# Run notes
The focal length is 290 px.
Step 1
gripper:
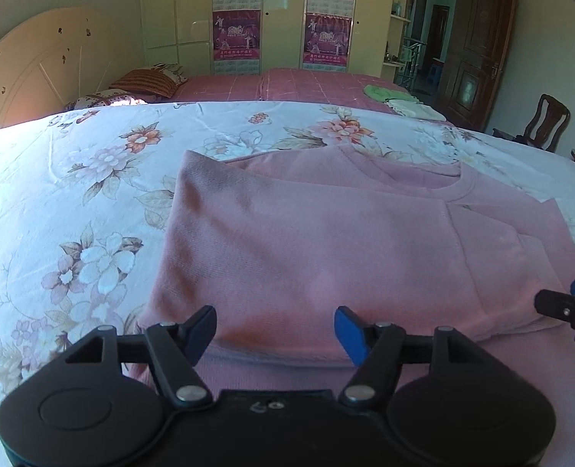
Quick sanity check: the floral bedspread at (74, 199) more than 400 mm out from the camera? nope
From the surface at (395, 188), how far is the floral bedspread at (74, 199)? ~353 mm
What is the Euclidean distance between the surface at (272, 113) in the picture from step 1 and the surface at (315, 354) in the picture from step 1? ~368 mm
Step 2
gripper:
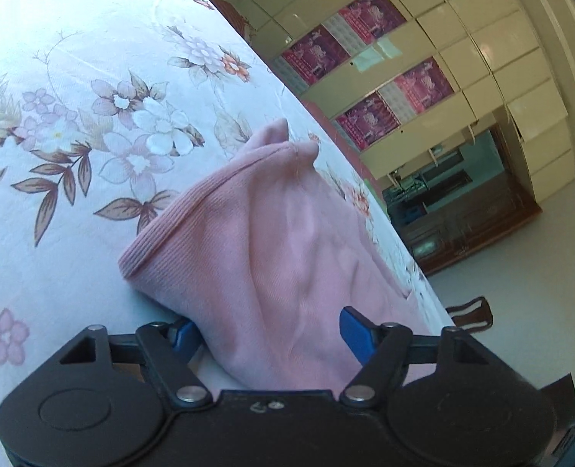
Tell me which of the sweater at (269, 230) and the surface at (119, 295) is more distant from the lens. the sweater at (269, 230)
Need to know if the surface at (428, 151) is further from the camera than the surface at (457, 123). yep
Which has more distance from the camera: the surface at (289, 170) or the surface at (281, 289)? the surface at (289, 170)
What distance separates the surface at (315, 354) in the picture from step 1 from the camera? ~156 mm
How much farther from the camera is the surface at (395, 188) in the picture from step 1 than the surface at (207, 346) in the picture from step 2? 156 mm
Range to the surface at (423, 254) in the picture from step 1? ~209 mm
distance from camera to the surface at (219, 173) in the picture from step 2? ~163 mm
